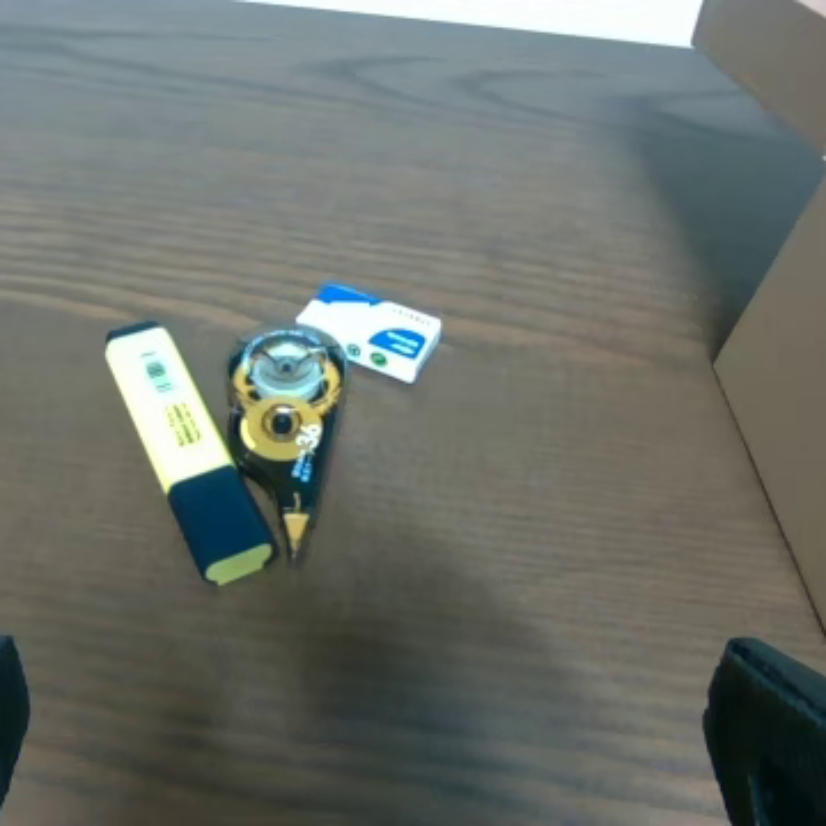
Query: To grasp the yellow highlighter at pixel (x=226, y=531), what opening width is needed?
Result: Roughly 2.4 centimeters
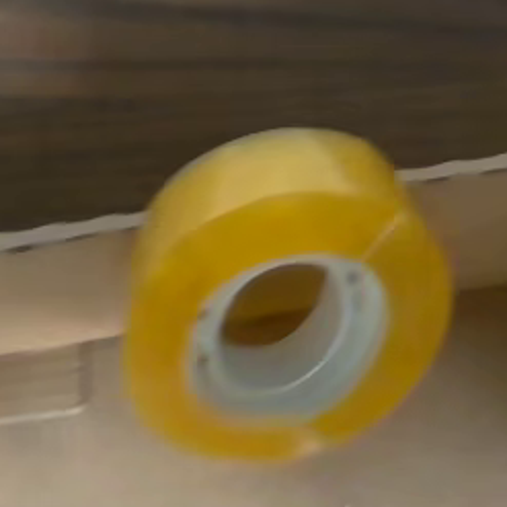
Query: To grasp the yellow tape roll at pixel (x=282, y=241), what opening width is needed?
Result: Roughly 4.9 centimeters
